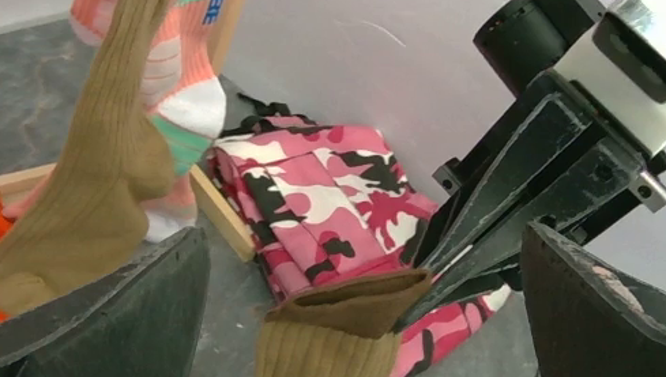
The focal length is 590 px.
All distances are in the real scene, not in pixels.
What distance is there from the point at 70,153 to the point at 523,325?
524 millimetres

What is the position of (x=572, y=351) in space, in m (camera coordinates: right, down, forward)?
(0.045, 0.030, 0.108)

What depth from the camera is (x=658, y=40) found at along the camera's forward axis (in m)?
0.206

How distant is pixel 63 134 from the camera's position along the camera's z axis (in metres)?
0.613

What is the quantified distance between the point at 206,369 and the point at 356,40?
0.419 m

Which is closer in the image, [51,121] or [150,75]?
[150,75]

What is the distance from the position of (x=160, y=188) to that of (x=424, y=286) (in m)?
0.216

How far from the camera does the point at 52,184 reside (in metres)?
0.357

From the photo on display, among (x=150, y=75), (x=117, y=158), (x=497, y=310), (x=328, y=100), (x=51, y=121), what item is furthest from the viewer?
(x=328, y=100)

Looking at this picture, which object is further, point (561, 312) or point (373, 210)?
point (373, 210)

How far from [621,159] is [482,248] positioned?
69 mm

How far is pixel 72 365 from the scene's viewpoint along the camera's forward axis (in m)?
0.083

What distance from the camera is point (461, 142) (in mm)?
706

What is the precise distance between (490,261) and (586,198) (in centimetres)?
4.9

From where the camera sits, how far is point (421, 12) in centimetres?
66.0

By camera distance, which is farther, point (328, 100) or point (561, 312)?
point (328, 100)

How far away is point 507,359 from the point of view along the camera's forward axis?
0.624m

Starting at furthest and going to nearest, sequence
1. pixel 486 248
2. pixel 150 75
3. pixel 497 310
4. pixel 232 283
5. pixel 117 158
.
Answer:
pixel 497 310, pixel 232 283, pixel 150 75, pixel 117 158, pixel 486 248

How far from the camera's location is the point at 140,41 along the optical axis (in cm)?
31.6

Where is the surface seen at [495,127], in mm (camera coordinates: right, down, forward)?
(78, -30, 279)

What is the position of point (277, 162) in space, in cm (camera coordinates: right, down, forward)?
(-5.8, -2.8, 62.6)

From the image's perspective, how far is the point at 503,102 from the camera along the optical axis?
0.658 meters

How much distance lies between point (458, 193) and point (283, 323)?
11.4 centimetres
